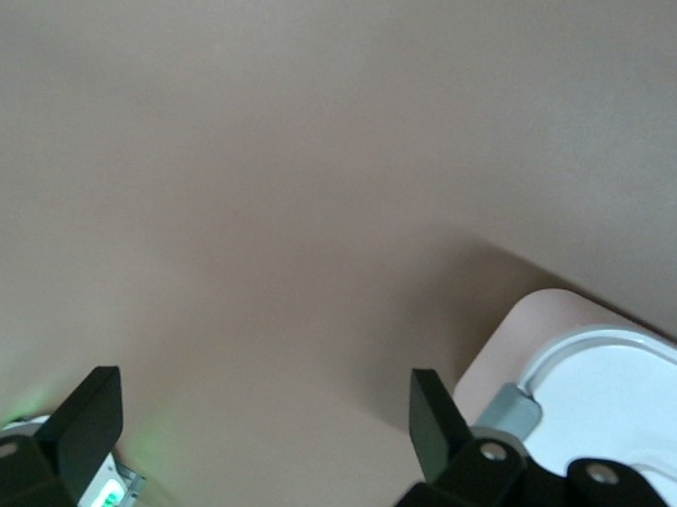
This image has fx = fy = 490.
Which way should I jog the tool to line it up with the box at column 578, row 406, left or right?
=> right
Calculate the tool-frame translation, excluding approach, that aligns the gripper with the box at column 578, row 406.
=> 23.5 centimetres right / 11.5 centimetres down
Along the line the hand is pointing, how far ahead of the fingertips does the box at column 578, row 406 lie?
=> 21.4 centimetres
